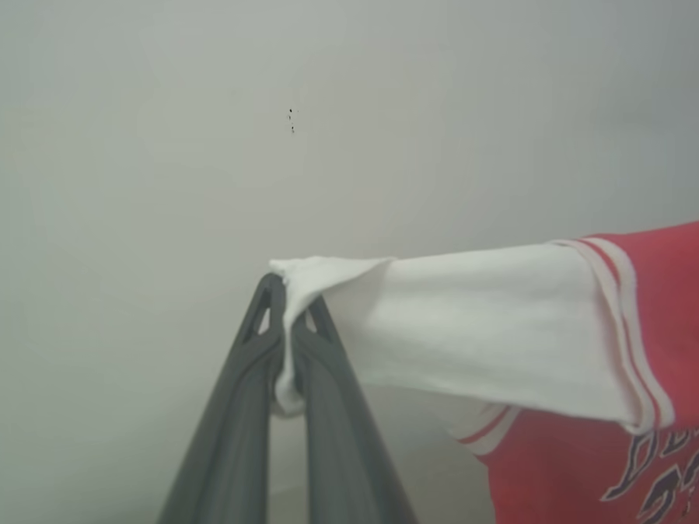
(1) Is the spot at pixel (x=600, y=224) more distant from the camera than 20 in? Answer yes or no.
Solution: yes
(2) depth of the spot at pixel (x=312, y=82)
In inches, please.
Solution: 21.8 in
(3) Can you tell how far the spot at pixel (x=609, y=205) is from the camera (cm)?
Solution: 79.1 cm
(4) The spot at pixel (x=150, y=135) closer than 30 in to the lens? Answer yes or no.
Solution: yes
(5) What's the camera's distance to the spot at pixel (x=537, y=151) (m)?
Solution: 0.709 m
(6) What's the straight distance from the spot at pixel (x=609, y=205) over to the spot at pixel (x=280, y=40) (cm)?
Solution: 68.8 cm
